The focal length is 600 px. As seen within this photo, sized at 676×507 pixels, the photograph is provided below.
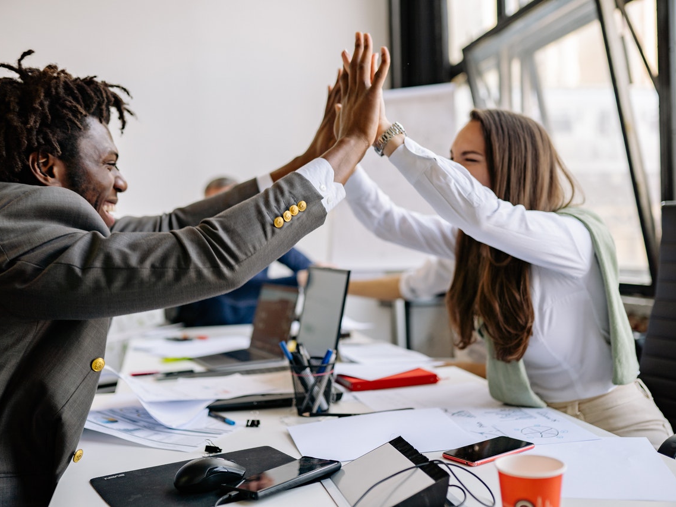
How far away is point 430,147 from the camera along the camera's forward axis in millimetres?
3576

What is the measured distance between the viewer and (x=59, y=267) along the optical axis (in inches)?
33.5

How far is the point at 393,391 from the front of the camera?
1.47 m

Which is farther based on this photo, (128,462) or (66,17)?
(66,17)

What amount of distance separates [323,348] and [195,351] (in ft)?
2.26

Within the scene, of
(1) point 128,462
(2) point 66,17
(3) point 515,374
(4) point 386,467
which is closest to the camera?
(4) point 386,467

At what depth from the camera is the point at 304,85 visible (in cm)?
440

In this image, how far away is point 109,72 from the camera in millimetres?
4061

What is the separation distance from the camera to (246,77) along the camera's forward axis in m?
4.32

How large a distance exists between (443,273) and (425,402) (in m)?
0.90

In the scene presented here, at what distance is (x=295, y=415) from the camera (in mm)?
1280

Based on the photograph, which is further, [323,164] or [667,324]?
[667,324]

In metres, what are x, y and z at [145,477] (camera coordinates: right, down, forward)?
(-0.30, 0.35, 0.93)

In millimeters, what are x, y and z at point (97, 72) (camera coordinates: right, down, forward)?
(-1583, -1188, 3972)

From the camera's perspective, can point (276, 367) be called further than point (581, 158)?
No

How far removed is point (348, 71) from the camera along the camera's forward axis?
4.32 feet

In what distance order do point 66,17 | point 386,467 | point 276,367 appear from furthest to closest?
point 66,17, point 276,367, point 386,467

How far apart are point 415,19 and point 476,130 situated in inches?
122

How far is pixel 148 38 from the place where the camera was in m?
4.11

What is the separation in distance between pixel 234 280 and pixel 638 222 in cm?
220

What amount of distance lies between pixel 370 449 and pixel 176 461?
12.8 inches

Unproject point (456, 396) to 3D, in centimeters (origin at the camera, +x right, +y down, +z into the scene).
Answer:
(28, 33, 141)

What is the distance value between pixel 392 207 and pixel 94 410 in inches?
36.9
